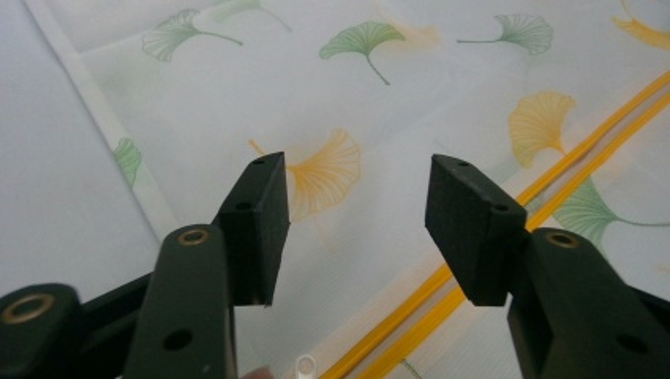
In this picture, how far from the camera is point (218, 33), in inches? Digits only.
9
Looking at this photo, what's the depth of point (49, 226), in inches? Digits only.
6
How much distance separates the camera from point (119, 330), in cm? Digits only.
6
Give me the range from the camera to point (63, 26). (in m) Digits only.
0.22
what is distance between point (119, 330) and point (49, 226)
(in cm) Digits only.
13
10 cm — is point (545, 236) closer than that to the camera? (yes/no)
yes
